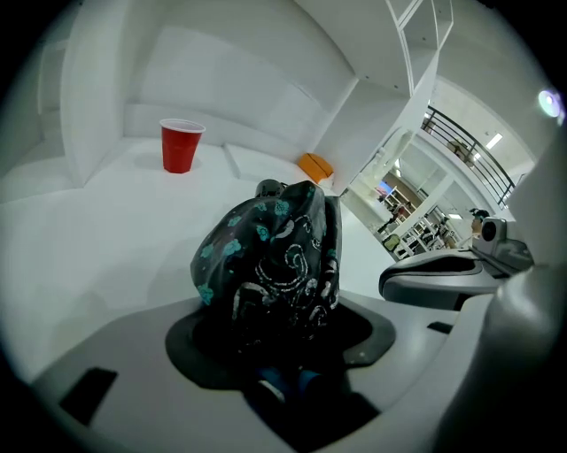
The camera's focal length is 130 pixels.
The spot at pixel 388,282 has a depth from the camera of 82 millimetres.
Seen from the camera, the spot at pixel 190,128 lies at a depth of 181 millimetres.
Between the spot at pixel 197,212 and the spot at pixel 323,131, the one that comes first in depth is the spot at pixel 197,212.
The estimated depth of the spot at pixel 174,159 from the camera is 175 millimetres.
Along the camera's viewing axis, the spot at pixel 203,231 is 154 millimetres out.
